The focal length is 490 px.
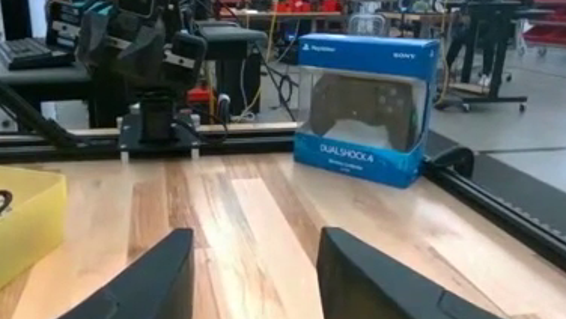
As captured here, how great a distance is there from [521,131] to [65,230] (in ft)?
13.103

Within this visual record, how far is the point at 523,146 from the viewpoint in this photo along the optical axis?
3.577 m

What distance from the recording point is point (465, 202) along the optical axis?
650 mm

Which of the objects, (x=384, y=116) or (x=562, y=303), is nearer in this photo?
(x=562, y=303)

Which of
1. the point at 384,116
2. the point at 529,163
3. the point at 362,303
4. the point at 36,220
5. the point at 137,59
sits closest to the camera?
the point at 362,303

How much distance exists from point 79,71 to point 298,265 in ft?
2.585

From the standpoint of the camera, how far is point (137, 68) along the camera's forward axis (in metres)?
0.540

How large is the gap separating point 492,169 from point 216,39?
2487 mm

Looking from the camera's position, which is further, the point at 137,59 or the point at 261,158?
the point at 261,158

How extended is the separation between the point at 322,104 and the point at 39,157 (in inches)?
17.69

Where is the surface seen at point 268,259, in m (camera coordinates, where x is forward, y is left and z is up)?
(0.481, 0.016, -0.100)

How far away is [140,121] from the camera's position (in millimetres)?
742

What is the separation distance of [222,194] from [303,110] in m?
0.184

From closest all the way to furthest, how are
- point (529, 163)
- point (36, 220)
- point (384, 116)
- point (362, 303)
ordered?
point (362, 303), point (36, 220), point (384, 116), point (529, 163)

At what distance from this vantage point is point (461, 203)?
0.643 metres

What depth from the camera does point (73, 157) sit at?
0.727 metres

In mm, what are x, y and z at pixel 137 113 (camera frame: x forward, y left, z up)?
(766, 241, 76)

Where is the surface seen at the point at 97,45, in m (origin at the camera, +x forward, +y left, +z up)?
(0.515, 0.209, 0.128)

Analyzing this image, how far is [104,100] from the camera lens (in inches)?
39.81

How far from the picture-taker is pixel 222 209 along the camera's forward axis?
1.916 feet

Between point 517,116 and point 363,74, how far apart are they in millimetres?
4188

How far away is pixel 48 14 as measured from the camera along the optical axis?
541 mm
